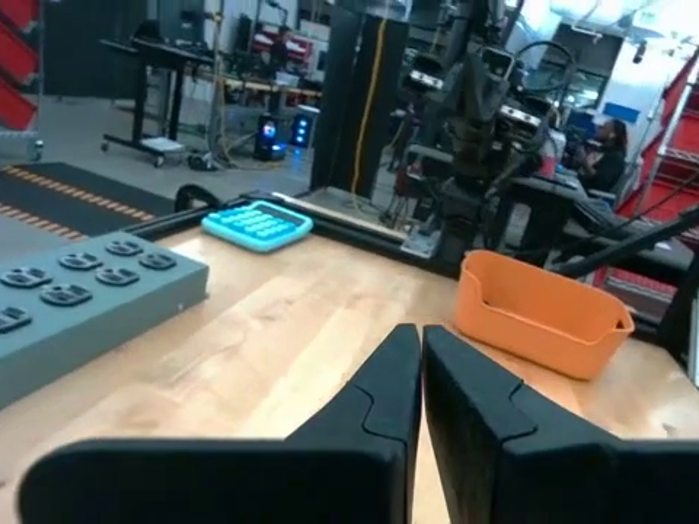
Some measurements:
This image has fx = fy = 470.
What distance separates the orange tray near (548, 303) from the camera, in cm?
About 63.7 cm from the camera.
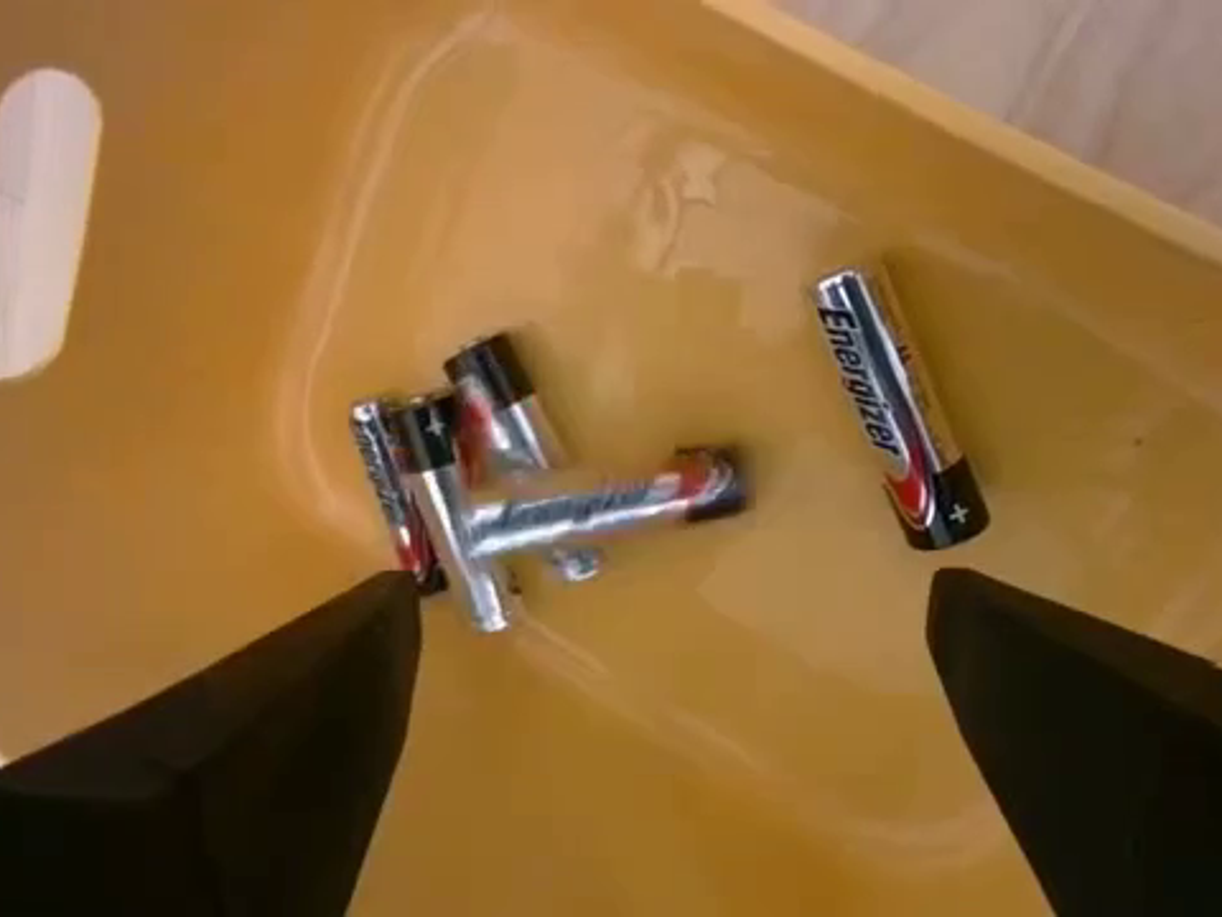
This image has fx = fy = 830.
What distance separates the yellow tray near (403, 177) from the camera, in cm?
About 15.9 cm from the camera.
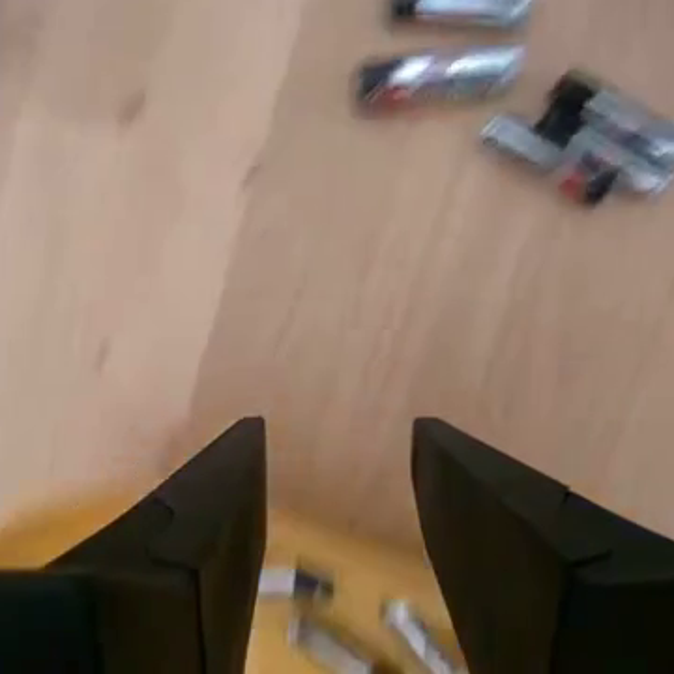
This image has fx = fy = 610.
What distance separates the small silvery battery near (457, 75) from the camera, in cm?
About 18.8 cm from the camera.
